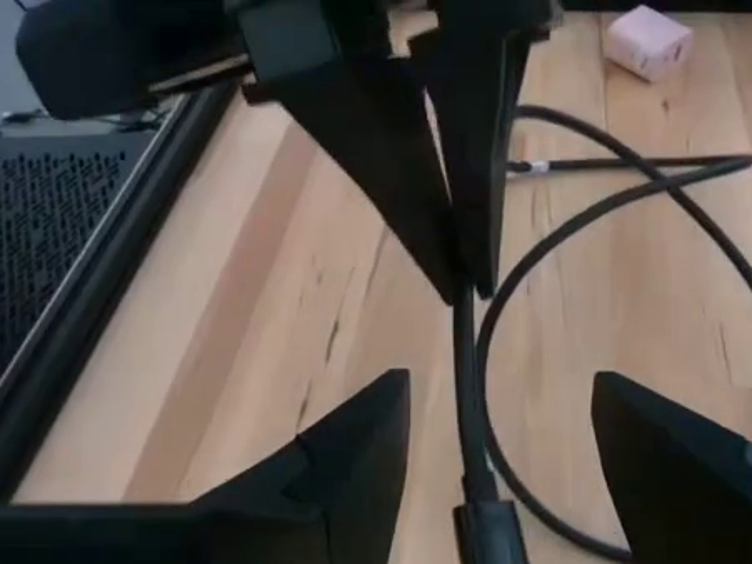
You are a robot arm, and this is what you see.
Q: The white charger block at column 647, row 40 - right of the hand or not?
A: Yes
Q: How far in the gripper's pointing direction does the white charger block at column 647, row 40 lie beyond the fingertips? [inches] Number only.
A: 11.9
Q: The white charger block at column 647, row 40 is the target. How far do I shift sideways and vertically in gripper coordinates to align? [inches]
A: 4.6 to the right, 3.9 up
